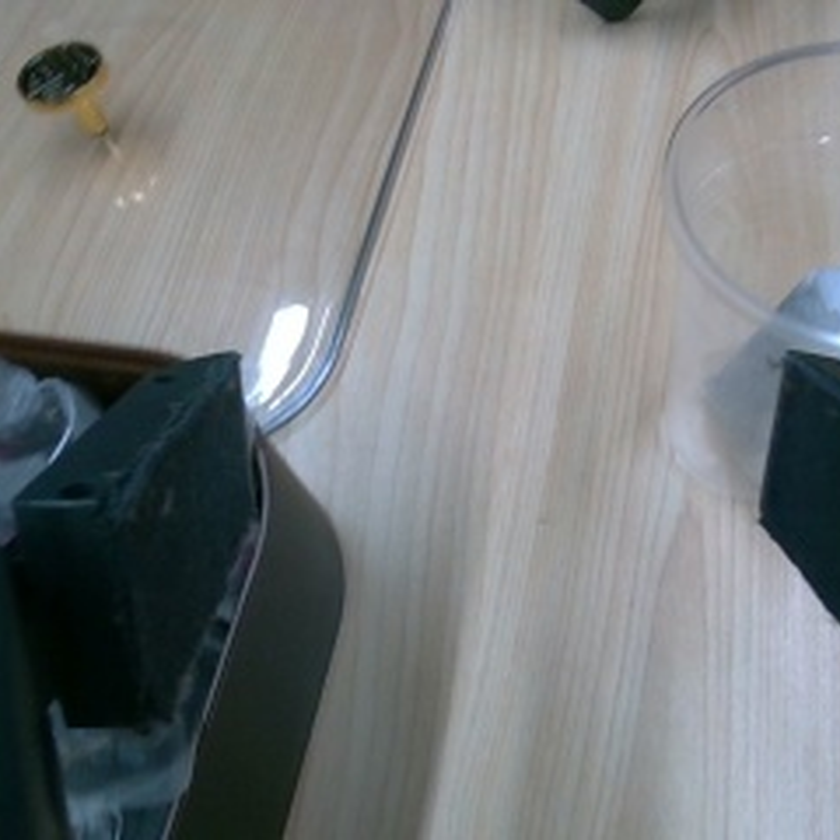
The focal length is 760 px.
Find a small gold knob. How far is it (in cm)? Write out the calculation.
Position in the image: (64, 75)
Opposite edges: (19, 89), (99, 89)
Span in the image = 99 - 19 = 80 px
Physical span: about 3.0 cm
Distance from the camera = focal length * physical span / span in the image = 760 * 3.0 / 80 = 28.5 cm
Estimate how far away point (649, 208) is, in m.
0.255
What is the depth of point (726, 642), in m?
0.190
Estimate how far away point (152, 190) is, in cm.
28.8
